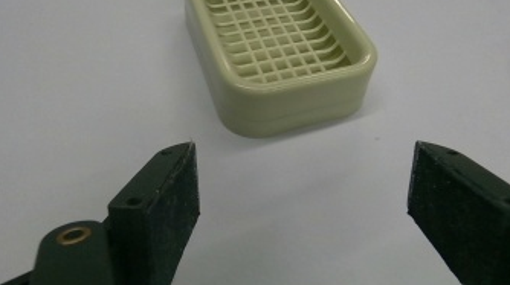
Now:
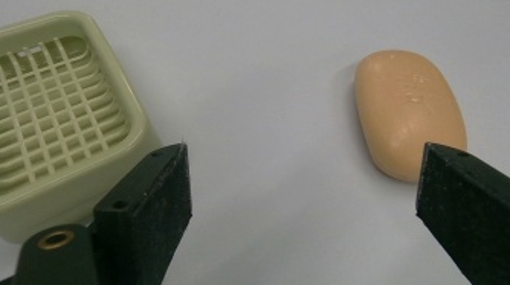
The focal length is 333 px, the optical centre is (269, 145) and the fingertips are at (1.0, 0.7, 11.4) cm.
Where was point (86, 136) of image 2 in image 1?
[305, 58]
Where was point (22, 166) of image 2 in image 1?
[254, 70]
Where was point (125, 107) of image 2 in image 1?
[349, 37]
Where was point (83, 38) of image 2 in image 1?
out of view
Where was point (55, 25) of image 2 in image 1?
out of view
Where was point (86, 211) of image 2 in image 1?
[303, 120]
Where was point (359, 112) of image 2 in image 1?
out of view
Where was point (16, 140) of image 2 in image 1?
[245, 50]
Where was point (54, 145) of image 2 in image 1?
[278, 60]
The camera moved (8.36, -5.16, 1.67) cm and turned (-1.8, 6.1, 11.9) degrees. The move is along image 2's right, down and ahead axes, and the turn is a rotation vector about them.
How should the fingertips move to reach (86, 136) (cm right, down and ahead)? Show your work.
Same point in image 1: (305, 58)
Lens distortion: small
Corrected for the turn = (305, 58) rotated by (1.8, -6.1, -11.9) degrees = (250, 45)
Parallax in x = 250 - 86 = 164 px
Pixels from centre = 250 - 269 = -19 px
Depth = (focal length × move right - pixels from centre × move ahead) / parallax = (333 × 8.36 - (-19) × 1.67) / 164 = (2783.88 - (-31.73)) / 164 = 2815.61 / 164 = 17.2 cm
Right of the camera = (x - centre x) × depth / focal length = (86 - 269) × 17.2 / 333 = -9.5 cm
Down from the camera = (y - centre y) × depth / focal length = (136 - 145) × 17.2 / 333 = -0.5 cm
Offset = (right, down, depth) - fingertips = (-9.5, -0.5, 17.2) - (1.0, 0.7, 11.4) = (-10.5, -1.2, 5.8) cm
Would closing now pinch that exact spot? no
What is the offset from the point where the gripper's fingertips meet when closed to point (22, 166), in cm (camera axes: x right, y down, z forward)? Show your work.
Same point in image 1: (254, 70)
Lens distortion: small
Corrected for the turn = (254, 70) rotated by (1.8, -6.1, -11.9) degrees = (202, 66)
Parallax in x = 202 - 22 = 180 px
Pixels from centre = 202 - 269 = -67 px
Depth = (focal length × move right - pixels from centre × move ahead) / parallax = (333 × 8.36 - (-67) × 1.67) / 180 = (2783.88 - (-111.89)) / 180 = 2895.77 / 180 = 16.1 cm
Right of the camera ≈ -12.1 cm
Down from the camera ≈ 1.1 cm
Offset = (right, down, depth) - fingertips = (-12.1, 1.1, 16.1) - (1.0, 0.7, 11.4) = (-13.1, 0.4, 4.7) cm
Would closing now pinch that exact spot? no
